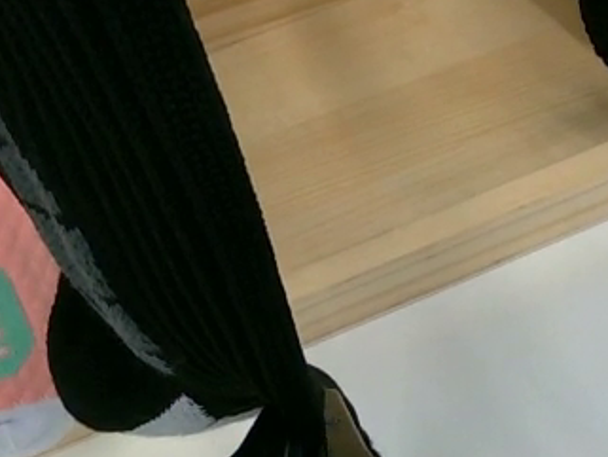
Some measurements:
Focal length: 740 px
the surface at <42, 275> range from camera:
28.8 cm
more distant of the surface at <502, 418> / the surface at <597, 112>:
The surface at <597, 112>
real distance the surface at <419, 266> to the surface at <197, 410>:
23.2 cm
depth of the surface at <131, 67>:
9.1 cm
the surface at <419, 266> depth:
36.3 cm
